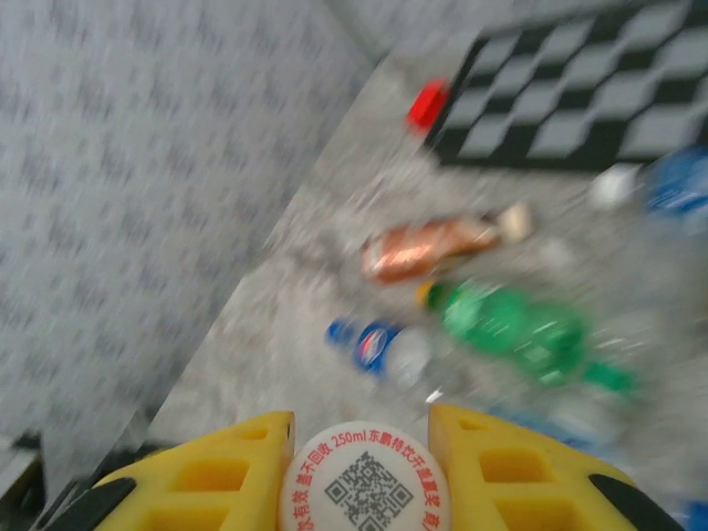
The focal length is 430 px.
**Question:** If you flipped this picture across its horizontal axis, on which side of the white qr-printed cap at [362, 476] would the green bottle at [537, 332] be: right or left? Format: JSON
**Answer:** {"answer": "right"}

**Question:** Moving the white qr-printed cap at [362, 476] and the green bottle at [537, 332] only sideways so that one eclipses the other as seen from the camera, which does the eclipsing, the green bottle at [537, 332] or the white qr-printed cap at [362, 476]? Format: JSON
**Answer:** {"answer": "the white qr-printed cap"}

**Question:** Imagine walking toward the camera from a point far beyond both objects along its line of sight. Which would you reach first, the white qr-printed cap at [362, 476] or the green bottle at [537, 332]? Format: JSON
**Answer:** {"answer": "the green bottle"}

**Question:** Which side, right or left, should the arm veer to deliberately nudge the green bottle at [537, 332]? Format: JSON
**Answer:** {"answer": "right"}

